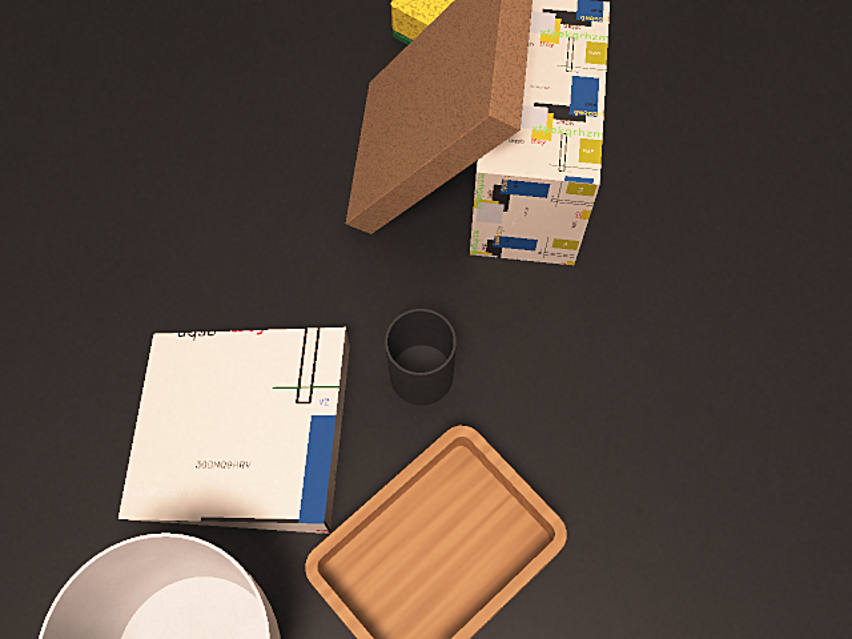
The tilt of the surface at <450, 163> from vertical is 0 degrees.
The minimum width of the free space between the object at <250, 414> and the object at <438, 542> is 0.2 inches.
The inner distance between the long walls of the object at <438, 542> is 2.5 inches.
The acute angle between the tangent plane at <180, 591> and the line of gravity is 90 degrees.
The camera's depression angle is 68 degrees.
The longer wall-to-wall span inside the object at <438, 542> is 3.6 inches.
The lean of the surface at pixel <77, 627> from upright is 4 degrees.
